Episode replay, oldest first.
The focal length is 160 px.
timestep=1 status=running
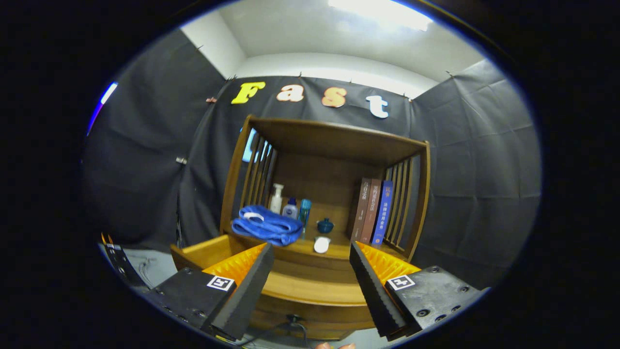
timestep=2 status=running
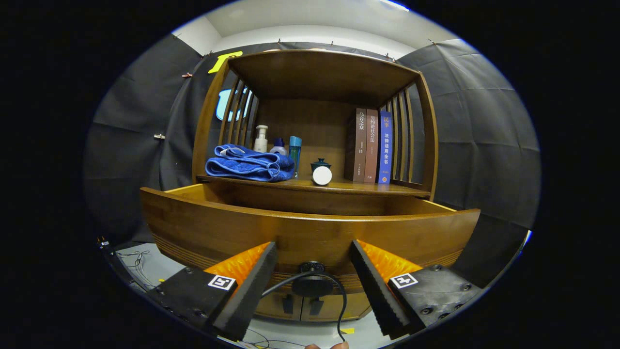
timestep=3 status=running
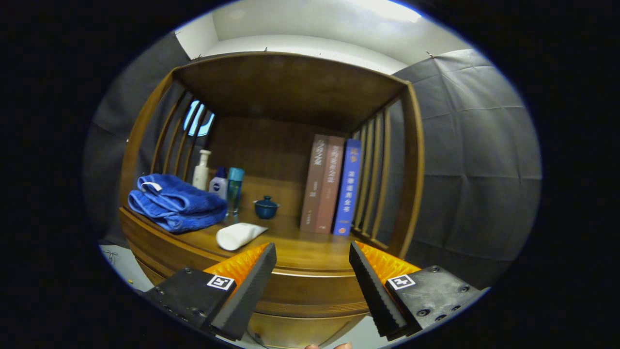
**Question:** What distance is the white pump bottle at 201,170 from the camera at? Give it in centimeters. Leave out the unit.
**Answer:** 36.6

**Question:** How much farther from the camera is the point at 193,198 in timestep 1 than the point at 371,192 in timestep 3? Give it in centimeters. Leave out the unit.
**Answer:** 69.3

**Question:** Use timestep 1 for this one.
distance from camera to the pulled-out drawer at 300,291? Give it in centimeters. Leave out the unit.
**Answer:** 30.7

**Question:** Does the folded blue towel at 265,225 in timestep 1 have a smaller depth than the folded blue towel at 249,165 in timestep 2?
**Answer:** No.

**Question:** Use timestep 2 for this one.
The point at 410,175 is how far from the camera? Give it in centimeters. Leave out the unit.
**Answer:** 38.5

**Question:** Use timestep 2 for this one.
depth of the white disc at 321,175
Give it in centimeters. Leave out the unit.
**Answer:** 30.3

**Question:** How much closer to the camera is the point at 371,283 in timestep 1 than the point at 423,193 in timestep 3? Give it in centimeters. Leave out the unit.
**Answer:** 58.7

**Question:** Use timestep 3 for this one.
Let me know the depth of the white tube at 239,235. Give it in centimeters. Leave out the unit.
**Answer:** 19.4

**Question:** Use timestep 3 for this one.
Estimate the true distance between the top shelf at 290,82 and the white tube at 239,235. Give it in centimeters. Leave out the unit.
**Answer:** 35.7

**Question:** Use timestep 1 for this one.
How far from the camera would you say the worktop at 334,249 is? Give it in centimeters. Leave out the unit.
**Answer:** 42.1

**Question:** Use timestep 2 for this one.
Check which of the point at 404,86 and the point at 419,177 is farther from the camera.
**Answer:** point at 419,177

